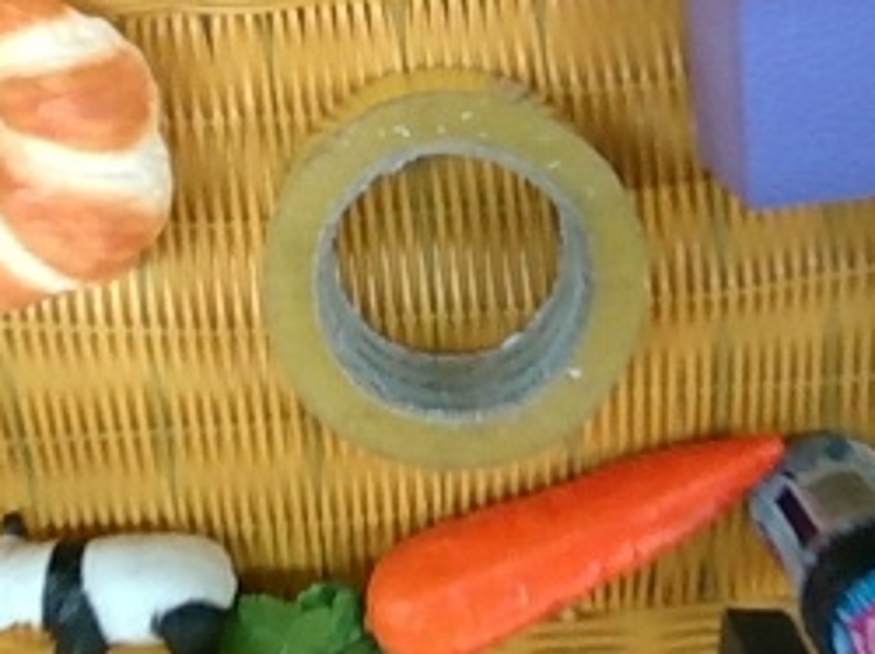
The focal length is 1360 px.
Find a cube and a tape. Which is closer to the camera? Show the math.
Cube: pixel (824, 54), depth ≈ 36.0 cm
Tape: pixel (404, 403), depth ≈ 40.2 cm
Comparison: 36.0 < 40.2
Answer: cube
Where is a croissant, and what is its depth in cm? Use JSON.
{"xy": [54, 187], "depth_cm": 37.9}
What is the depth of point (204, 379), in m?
0.445
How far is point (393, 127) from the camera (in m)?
0.379
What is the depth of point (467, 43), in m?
0.425
